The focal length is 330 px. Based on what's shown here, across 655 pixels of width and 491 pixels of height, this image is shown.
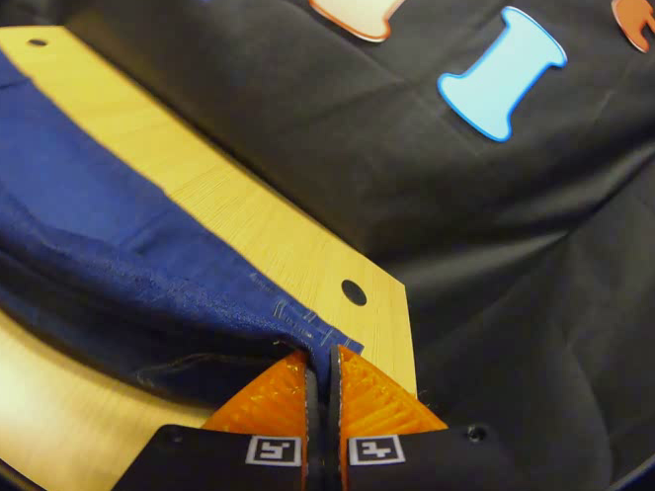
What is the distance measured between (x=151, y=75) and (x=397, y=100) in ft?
1.43

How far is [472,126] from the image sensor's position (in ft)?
1.34

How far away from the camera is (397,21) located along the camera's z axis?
1.063 ft

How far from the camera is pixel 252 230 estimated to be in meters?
0.44

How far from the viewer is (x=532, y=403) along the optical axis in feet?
1.70

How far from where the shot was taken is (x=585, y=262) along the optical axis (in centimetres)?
54.0

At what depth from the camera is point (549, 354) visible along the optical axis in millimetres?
544

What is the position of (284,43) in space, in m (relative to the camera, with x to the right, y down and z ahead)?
(-0.063, -0.325, 0.363)

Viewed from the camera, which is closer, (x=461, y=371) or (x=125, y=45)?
(x=125, y=45)

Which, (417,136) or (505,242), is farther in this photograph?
(505,242)

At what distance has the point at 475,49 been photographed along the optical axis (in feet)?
1.11

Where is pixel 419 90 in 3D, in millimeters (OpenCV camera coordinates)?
(133, -247, 385)

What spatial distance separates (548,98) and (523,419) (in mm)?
747

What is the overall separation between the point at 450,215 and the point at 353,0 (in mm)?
439

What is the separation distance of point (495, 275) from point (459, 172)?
33.6 centimetres

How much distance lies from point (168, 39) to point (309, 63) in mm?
261

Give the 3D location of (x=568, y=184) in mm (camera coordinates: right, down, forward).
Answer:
(473, -119, 474)

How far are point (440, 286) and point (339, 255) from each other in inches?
11.02

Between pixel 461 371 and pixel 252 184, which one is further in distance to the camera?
pixel 461 371

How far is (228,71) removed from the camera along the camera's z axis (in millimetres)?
401

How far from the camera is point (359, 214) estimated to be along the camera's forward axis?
54.9 centimetres

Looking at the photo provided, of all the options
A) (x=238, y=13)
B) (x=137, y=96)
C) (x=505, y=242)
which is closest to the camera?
(x=238, y=13)

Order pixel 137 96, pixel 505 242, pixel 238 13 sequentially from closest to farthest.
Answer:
pixel 238 13 < pixel 137 96 < pixel 505 242
